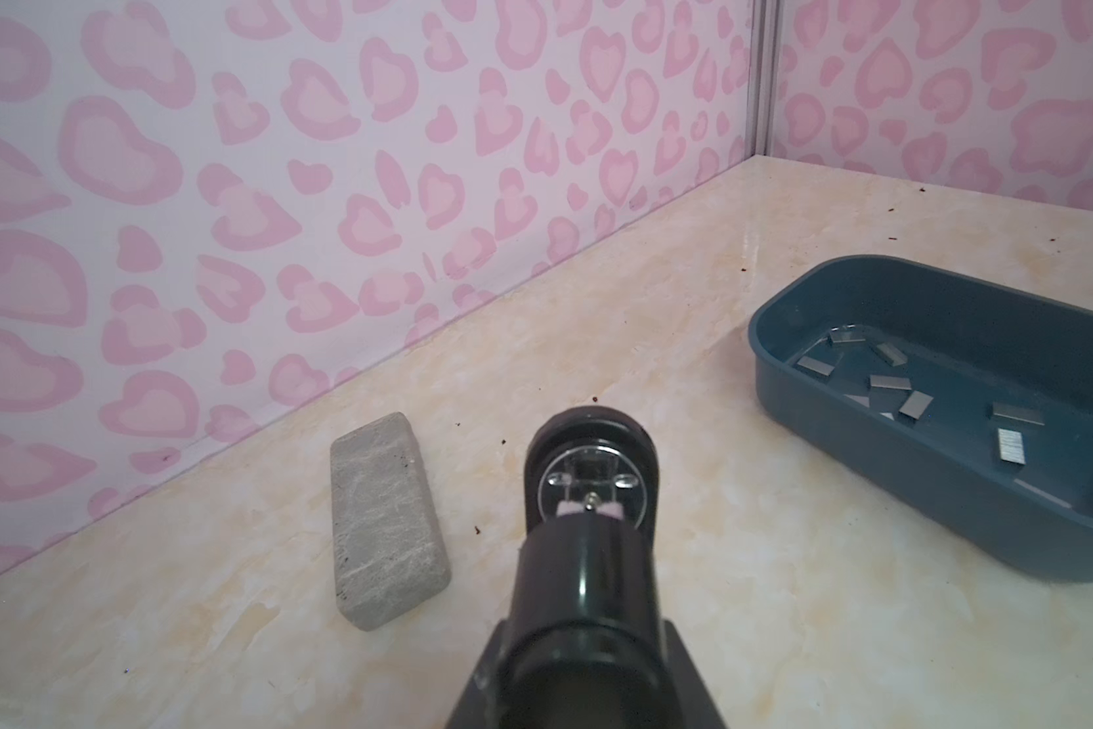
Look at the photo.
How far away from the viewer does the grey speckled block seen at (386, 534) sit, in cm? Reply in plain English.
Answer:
The estimated depth of the grey speckled block seen at (386, 534) from the camera is 30.4 cm.
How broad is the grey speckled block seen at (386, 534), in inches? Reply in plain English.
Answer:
The real-world width of the grey speckled block seen at (386, 534) is close to 2.8 in.
